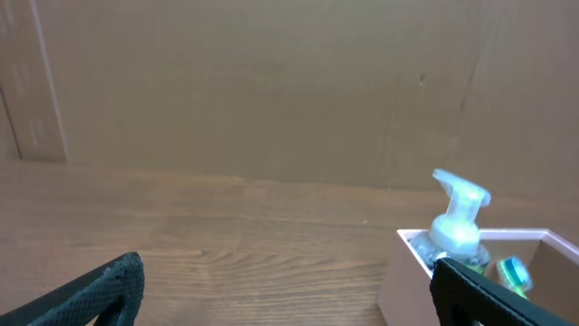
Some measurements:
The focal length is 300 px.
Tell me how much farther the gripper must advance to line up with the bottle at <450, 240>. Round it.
14 cm
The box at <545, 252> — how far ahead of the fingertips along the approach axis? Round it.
18 cm
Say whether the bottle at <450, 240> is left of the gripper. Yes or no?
no
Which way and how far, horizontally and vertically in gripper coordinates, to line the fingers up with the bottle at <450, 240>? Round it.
15 cm right, 11 cm down
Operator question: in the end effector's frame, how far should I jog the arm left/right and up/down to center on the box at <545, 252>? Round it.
29 cm right, 16 cm down
